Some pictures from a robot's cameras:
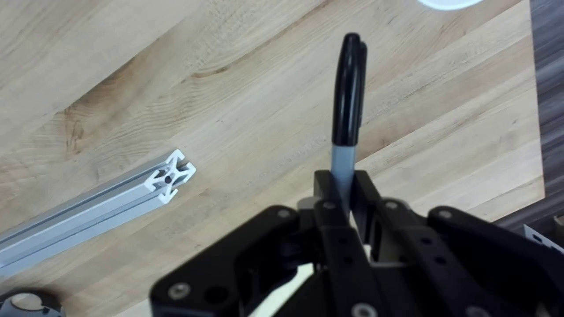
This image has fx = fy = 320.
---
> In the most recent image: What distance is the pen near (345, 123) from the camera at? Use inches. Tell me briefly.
About 6.0 inches.
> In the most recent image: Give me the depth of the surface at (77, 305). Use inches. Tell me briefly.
20.6 inches.
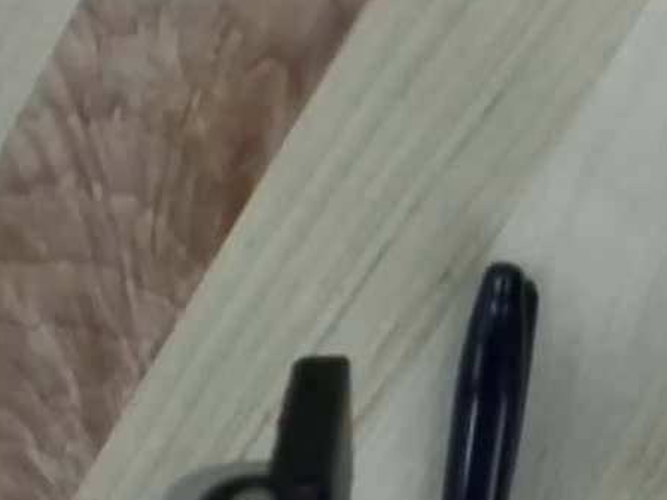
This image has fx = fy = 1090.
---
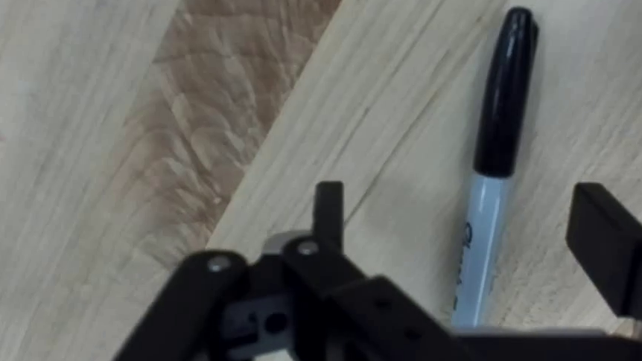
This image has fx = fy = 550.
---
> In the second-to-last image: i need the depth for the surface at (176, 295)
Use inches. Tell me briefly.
It's roughly 8.3 inches from the lens.
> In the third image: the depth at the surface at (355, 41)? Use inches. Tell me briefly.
Roughly 6.6 inches from the viewpoint.
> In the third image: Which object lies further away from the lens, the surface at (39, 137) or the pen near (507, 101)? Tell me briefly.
The surface at (39, 137), I'd say.
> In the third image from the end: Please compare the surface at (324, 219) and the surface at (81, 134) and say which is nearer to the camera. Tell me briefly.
Going with the surface at (324, 219).
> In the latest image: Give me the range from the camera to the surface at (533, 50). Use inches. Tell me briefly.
Depth: 6.1 inches.
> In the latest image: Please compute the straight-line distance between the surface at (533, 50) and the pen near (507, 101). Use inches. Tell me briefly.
0.7 inches
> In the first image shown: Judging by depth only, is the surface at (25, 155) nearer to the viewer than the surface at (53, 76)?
no
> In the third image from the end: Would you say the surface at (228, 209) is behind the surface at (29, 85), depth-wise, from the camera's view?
yes
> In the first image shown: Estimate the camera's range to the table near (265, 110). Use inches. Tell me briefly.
About 13.8 inches from the camera.
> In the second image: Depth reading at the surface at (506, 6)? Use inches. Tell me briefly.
It's roughly 7.7 inches from the lens.
